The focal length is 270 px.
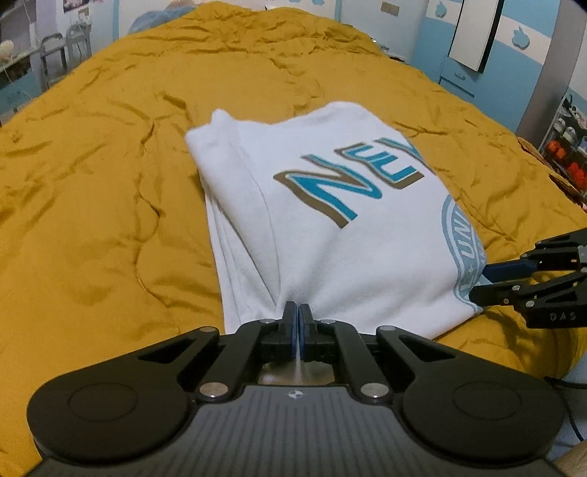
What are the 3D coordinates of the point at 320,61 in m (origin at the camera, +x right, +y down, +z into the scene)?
(0.079, -0.595, 0.734)

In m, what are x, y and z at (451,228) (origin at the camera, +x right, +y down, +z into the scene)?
(0.130, -0.014, 0.201)

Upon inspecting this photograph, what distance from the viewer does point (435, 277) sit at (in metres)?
0.171

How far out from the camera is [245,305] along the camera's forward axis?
16.3 cm

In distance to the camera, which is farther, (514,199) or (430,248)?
(514,199)

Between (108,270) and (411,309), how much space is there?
0.216 m

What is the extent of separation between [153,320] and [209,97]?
433mm

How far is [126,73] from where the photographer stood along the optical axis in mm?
607

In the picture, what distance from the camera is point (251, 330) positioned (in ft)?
0.321

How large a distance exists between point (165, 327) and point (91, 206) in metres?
0.163

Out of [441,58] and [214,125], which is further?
[441,58]

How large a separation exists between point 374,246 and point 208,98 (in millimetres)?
425

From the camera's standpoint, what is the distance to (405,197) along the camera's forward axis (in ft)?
0.722

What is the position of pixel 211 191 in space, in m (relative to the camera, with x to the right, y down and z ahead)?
(-0.069, -0.044, 0.214)

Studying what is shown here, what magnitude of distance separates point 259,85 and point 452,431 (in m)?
0.608

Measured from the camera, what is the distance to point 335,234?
0.601 ft

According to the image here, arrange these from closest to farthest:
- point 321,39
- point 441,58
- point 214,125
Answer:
point 214,125 < point 321,39 < point 441,58

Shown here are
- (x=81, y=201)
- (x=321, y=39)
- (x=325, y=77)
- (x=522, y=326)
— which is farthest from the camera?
(x=321, y=39)

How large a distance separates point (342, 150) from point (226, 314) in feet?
0.656

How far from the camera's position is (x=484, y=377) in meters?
0.053

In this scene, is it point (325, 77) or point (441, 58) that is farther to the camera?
point (441, 58)

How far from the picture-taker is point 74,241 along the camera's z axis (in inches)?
7.10

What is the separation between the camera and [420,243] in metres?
0.186
